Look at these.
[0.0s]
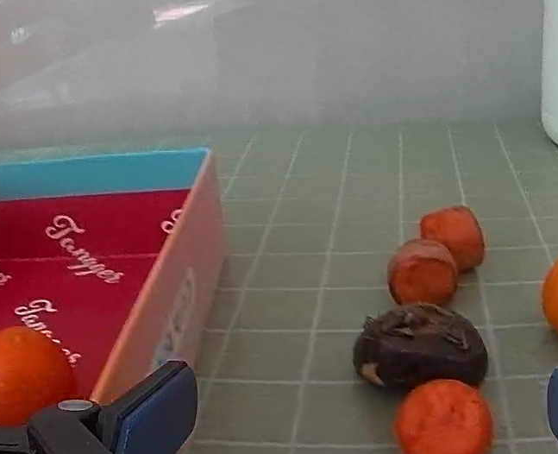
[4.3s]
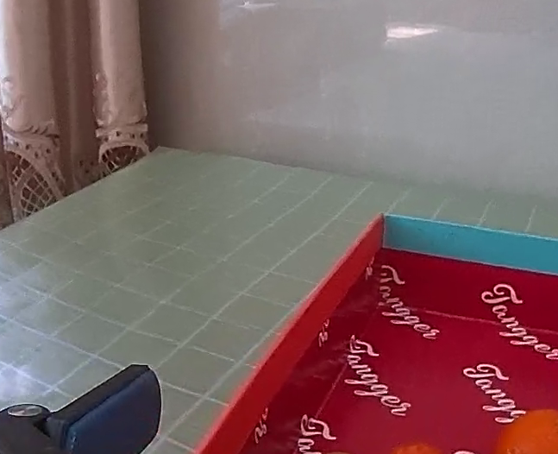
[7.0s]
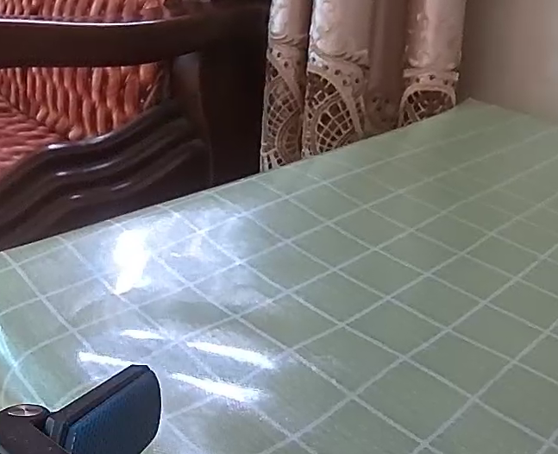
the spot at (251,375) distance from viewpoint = 26.4 cm
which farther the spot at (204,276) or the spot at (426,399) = the spot at (204,276)
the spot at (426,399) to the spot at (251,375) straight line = 7.3 cm
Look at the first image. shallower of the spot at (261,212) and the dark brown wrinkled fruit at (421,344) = the dark brown wrinkled fruit at (421,344)
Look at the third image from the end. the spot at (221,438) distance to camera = 21.9 cm
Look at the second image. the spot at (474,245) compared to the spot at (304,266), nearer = the spot at (474,245)
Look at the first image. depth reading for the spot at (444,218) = 28.9 cm
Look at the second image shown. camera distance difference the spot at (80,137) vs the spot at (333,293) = 40.5 cm
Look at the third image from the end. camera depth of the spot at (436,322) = 21.9 cm
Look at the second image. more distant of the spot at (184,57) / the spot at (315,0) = the spot at (184,57)
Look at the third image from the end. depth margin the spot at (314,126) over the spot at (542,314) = 28.7 cm
